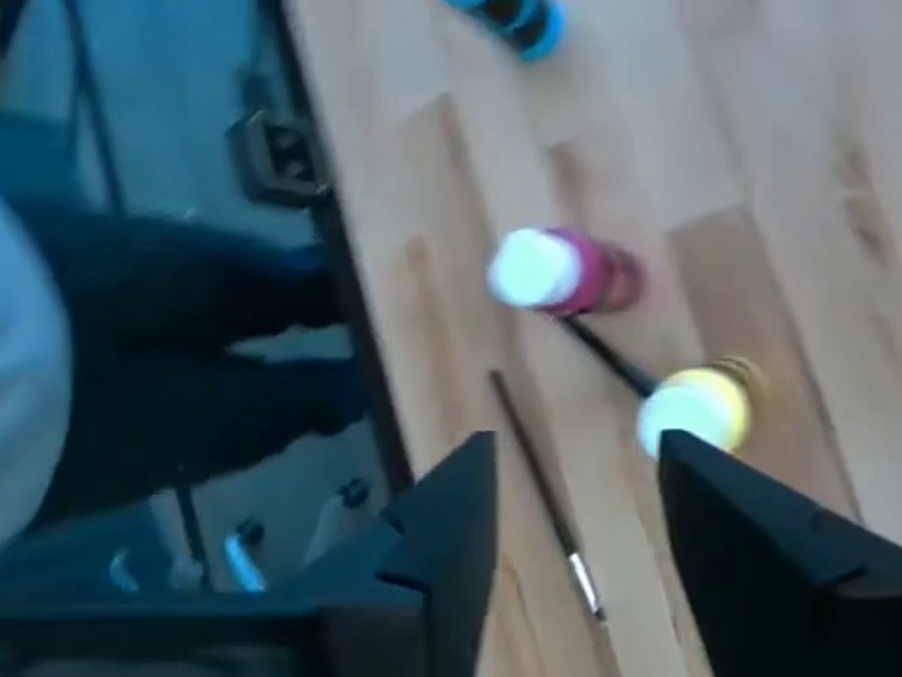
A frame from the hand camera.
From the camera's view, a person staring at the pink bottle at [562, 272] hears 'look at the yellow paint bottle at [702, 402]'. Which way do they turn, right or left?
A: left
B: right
B
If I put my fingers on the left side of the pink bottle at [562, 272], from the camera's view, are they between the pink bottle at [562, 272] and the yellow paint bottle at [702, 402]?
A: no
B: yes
A
